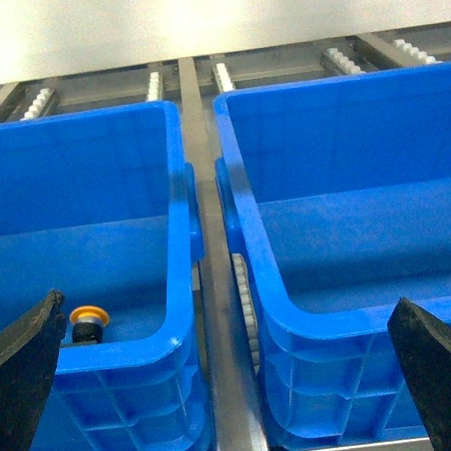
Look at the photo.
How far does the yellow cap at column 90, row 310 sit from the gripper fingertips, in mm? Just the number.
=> 324
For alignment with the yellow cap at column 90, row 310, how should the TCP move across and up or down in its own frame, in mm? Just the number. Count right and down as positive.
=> [-114, 206]
